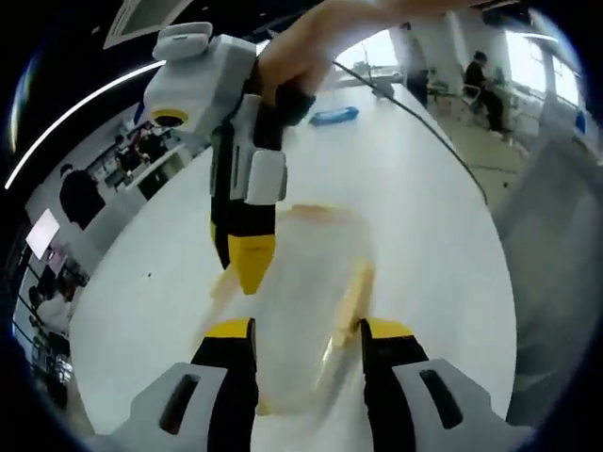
Guess how far the spot at x=439, y=109 is from the lens. In meters, please. Roughly is fine. Answer: The camera is 2.98 m from the spot at x=439, y=109.
Which of these two is further from the camera: the spot at x=387, y=251, the spot at x=182, y=96? Answer: The spot at x=387, y=251 is further away.
Work out how far the spot at x=218, y=227 is from the spot at x=383, y=284. In meters, please. Roughly is fine. Answer: That's roughly 0.17 m.
The spot at x=218, y=227 is how far from the camera, in meters? Roughly is fine. Answer: The depth is 0.16 m.
